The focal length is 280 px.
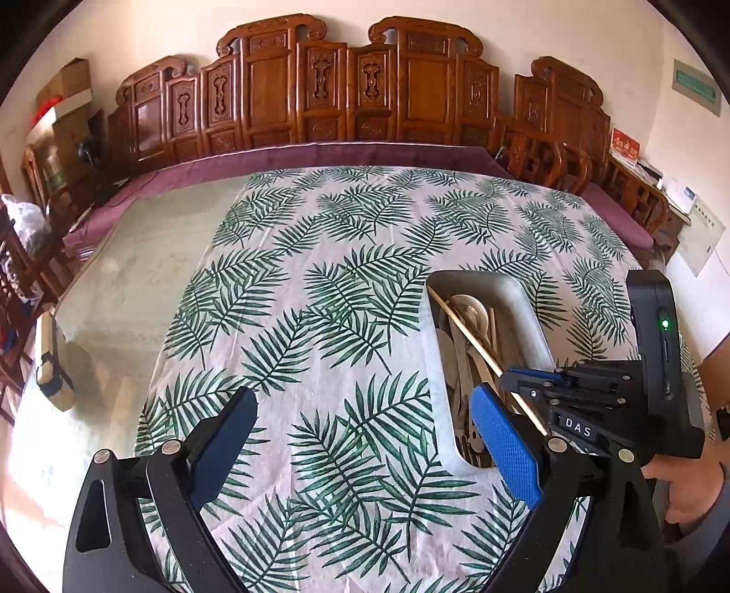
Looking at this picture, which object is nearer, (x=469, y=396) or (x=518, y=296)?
(x=469, y=396)

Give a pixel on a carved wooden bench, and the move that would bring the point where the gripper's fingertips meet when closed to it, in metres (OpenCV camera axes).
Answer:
[346,91], offset (-0.077, -0.971, 0.801)

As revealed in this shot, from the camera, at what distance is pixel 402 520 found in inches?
7.28

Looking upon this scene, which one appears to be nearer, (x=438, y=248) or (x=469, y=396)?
(x=469, y=396)

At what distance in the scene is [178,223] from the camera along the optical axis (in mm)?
460

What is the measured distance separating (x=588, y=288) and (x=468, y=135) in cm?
102.9

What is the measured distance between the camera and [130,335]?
0.29m

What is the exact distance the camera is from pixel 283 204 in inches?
19.01

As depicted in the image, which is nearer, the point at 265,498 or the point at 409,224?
the point at 265,498

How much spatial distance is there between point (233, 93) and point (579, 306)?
1453 mm

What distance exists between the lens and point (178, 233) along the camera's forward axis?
17.21 inches

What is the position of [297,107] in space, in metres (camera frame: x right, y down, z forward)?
(-0.293, -0.884, 0.962)

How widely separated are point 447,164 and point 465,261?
2.367ft

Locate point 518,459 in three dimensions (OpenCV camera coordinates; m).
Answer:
(0.051, 0.049, 0.073)

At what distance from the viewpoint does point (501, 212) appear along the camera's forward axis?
0.49m

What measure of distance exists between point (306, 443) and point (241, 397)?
152mm

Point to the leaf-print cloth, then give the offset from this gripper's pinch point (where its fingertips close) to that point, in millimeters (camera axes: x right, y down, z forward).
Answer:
(319, 283), offset (-57, -69, 218)

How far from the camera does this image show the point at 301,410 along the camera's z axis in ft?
0.82

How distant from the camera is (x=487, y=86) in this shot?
0.88 metres
